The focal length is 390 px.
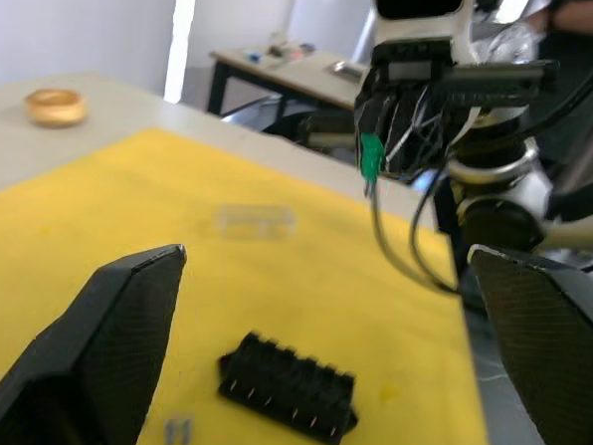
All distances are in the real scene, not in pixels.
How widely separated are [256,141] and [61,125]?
32.6cm

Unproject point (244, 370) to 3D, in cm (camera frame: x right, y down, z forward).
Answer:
(-3.5, 9.9, 25.8)

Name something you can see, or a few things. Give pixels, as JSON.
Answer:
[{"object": "clear cover", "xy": [254, 220]}]

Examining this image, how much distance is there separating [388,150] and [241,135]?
2.059 ft

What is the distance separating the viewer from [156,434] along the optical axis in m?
0.224

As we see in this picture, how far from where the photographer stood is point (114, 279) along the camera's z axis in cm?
7.0

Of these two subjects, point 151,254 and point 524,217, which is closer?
point 151,254

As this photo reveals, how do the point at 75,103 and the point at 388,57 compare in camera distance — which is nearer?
the point at 388,57

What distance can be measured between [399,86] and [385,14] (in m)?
0.034

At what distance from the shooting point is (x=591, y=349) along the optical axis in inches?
2.42

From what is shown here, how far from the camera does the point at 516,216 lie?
0.311 metres

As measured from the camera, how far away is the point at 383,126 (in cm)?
17.6

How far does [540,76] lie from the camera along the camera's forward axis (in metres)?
0.168

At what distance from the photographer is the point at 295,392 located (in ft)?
0.829

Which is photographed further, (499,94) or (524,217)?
(524,217)

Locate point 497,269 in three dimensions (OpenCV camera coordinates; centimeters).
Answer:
(4.7, 1.1, 9.1)

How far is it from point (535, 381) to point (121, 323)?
77 mm

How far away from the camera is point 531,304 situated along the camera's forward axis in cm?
7.7
